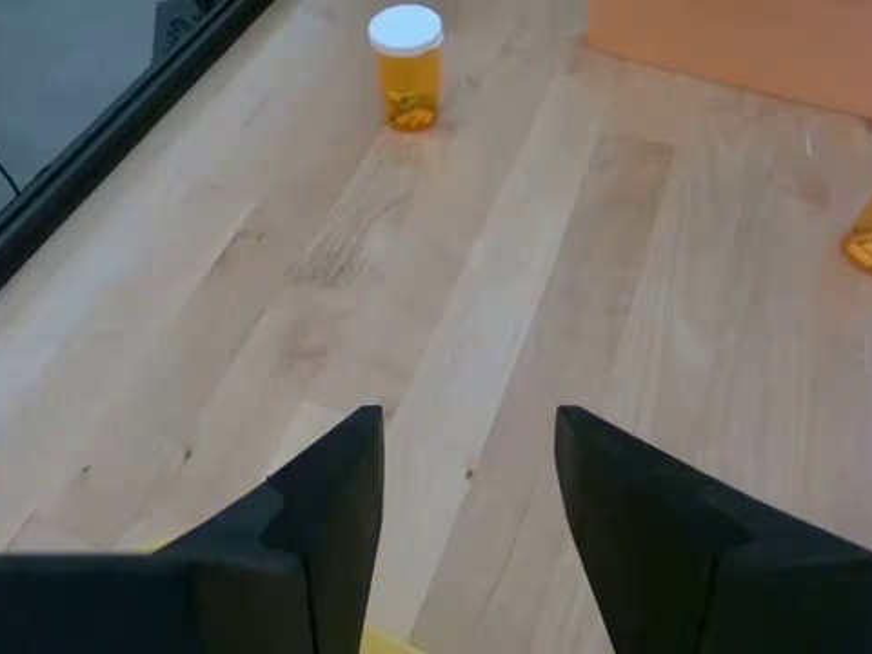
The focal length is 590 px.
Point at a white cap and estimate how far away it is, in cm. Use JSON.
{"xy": [420, 39], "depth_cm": 34.9}
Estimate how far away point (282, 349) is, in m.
0.32
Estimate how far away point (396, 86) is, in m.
0.37
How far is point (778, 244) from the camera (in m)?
0.34
